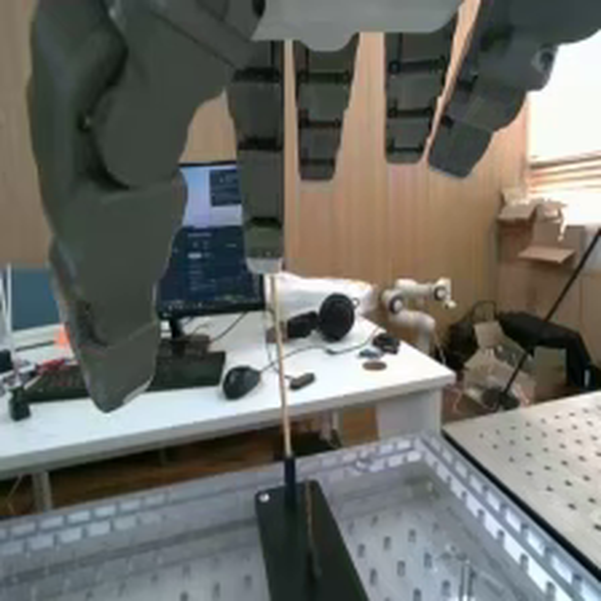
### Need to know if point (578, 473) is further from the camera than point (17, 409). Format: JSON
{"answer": false}

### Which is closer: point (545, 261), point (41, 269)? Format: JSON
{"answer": "point (41, 269)"}

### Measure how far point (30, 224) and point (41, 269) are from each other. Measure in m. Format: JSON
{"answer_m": 0.30}

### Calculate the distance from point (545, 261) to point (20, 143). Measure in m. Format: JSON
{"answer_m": 3.52}

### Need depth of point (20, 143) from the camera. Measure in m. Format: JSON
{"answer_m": 2.26}

